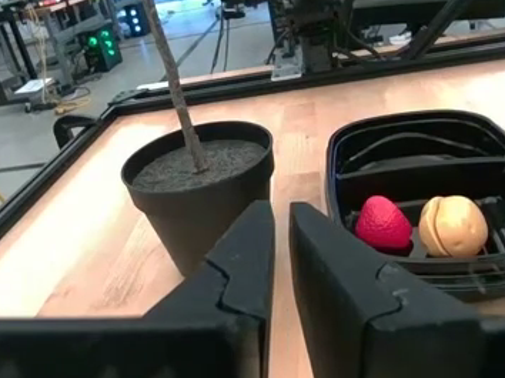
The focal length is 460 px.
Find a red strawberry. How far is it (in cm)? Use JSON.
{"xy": [383, 226], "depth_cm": 34.2}
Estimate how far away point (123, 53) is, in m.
5.33
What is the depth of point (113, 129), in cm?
78.1
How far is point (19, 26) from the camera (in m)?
4.67
